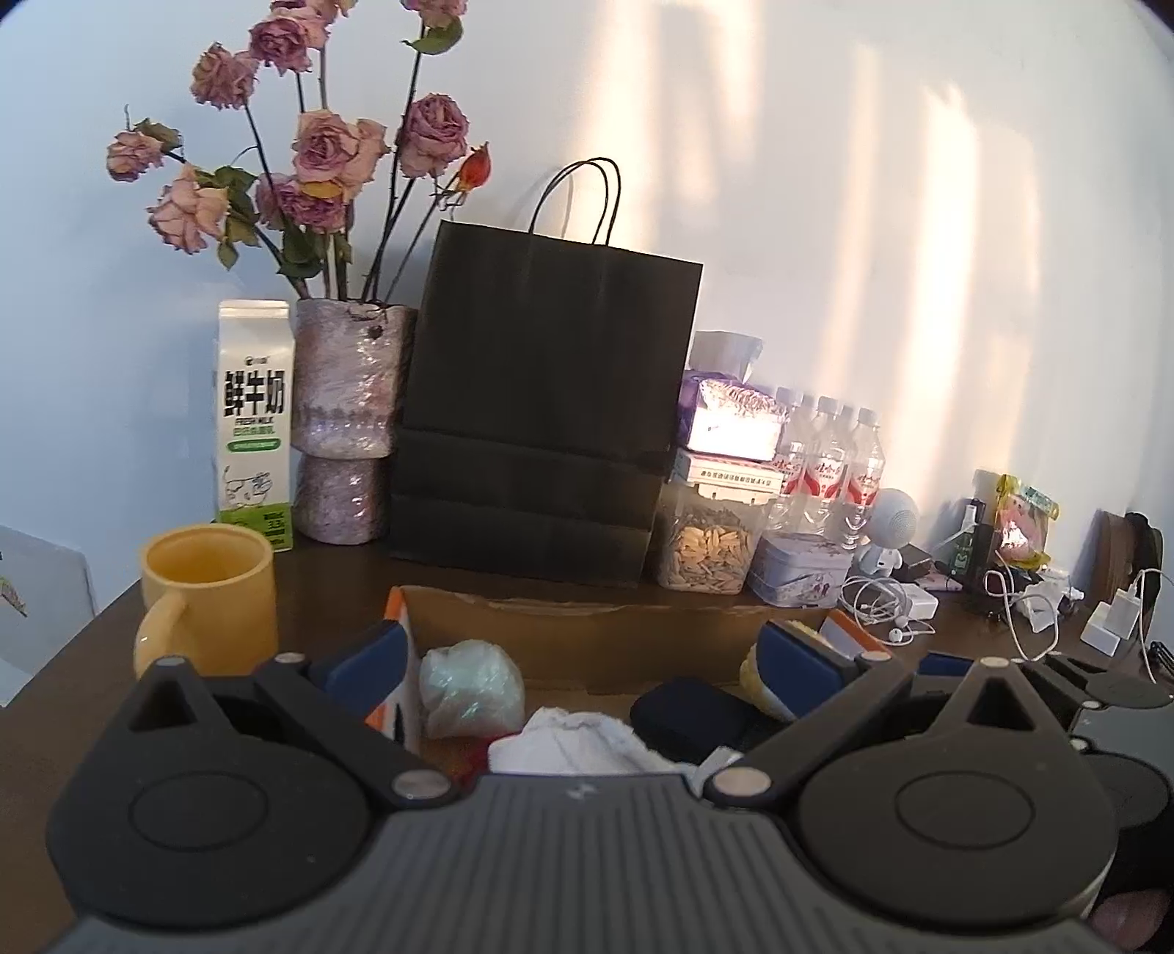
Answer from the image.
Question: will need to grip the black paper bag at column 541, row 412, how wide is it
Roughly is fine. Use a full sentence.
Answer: To fit around the black paper bag at column 541, row 412, the fingers should spread 10 inches.

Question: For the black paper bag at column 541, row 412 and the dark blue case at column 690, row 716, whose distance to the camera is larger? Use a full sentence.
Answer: As for the black paper bag at column 541, row 412 and the dark blue case at column 690, row 716, the farther away is the black paper bag.

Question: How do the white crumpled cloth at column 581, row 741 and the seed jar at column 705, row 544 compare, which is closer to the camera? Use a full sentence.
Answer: Of the white crumpled cloth at column 581, row 741 and the seed jar at column 705, row 544, the lower depth value goes to the white crumpled cloth.

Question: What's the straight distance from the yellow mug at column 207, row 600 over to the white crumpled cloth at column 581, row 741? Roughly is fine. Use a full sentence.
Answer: A string stretched from the yellow mug at column 207, row 600 to the white crumpled cloth at column 581, row 741 would measure 9 inches.

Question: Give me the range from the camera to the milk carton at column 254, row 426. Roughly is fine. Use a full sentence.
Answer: The milk carton at column 254, row 426 sits 17 inches from the camera.

